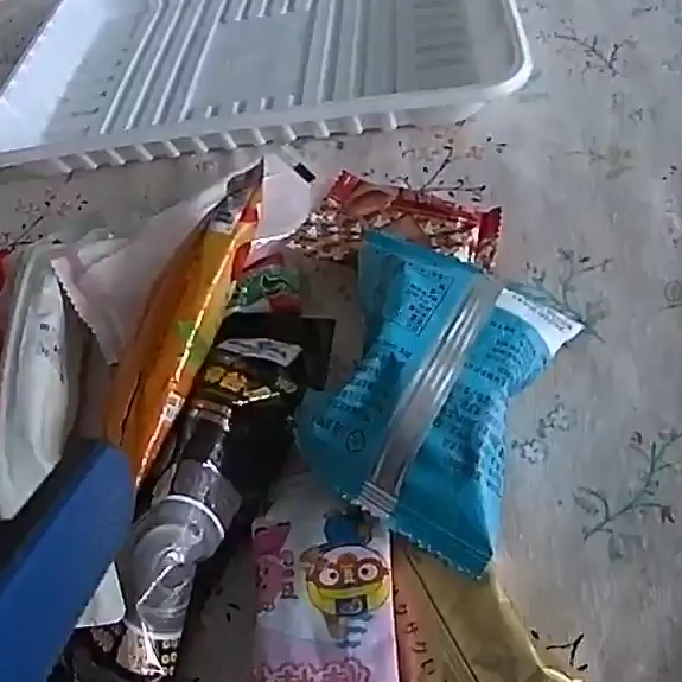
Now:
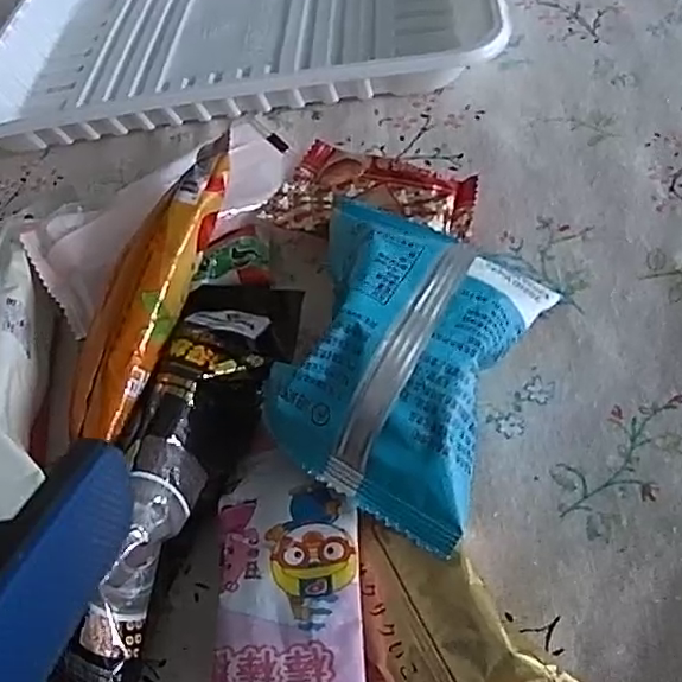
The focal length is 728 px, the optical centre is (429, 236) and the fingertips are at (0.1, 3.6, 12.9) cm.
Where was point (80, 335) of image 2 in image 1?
[111, 360]
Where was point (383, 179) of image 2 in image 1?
[409, 211]
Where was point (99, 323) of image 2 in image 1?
[133, 349]
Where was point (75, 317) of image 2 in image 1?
[106, 342]
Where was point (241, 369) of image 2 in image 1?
[274, 395]
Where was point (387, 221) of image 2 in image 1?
[415, 253]
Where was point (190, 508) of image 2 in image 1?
[225, 530]
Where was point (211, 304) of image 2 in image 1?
[243, 331]
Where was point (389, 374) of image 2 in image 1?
[424, 403]
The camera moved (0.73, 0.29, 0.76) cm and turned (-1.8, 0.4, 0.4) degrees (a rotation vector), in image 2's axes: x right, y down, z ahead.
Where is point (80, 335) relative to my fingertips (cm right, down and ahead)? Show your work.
In image 1: (111, 360)
Lens distortion: too large to triangulate
Depth ≈ 22.5 cm
Right of the camera ≈ -11.8 cm
Down from the camera ≈ 3.3 cm
Offset = (right, down, depth) - fingertips = (-11.8, 3.3, 22.5) - (0.1, 3.6, 12.9) = (-11.9, -0.3, 9.6) cm
Would closing now pinch that exact spot? no
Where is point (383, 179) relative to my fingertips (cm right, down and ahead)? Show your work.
In image 1: (409, 211)
Lens distortion: small
Without the rotation = (409, 211) rotated by (1.8, -0.4, -0.4) degrees = (404, 188)
Shift in x = 404 - 383 = 21 px
Pixels from centre = 404 - 429 = -25 px
Depth = (focal length * move right - pixels from centre * move ahead) / shift = (728 * 0.73 - (-25) * 0.76) / 21 = (531.44 - (-19)) / 21 = 550.44 / 21 = 26.2 cm
Right of the camera = (x - centre x) * depth / focal length = (383 - 429) * 26.2 / 728 = -1.7 cm
Down from the camera = (y - centre y) * depth / focal length = (179 - 236) * 26.2 / 728 = -2.1 cm
Offset = (right, down, depth) - fingertips = (-1.7, -2.1, 26.2) - (0.1, 3.6, 12.9) = (-1.8, -5.7, 13.3) cm
Would closing now pinch that exact spot? no
